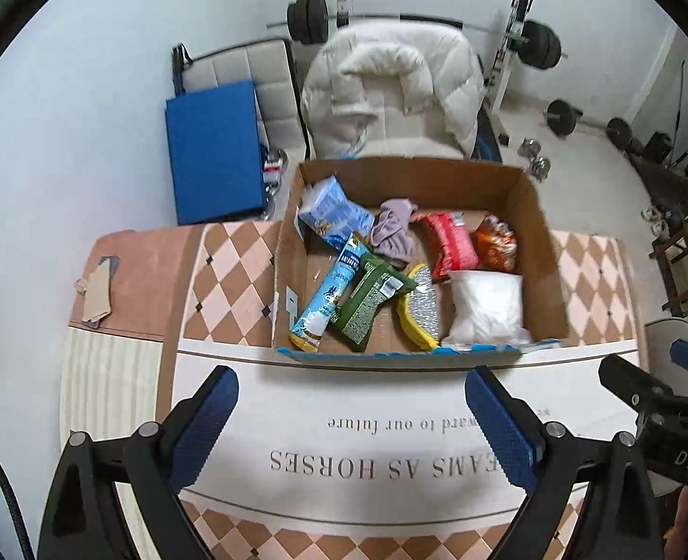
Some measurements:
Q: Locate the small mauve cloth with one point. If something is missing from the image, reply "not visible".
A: (392, 235)
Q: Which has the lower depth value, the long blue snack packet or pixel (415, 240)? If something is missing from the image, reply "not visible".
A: The long blue snack packet
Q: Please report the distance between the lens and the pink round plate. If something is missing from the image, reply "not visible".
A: not visible
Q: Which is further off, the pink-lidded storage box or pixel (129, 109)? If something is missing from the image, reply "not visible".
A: not visible
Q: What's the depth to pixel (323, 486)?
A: ~341 millimeters
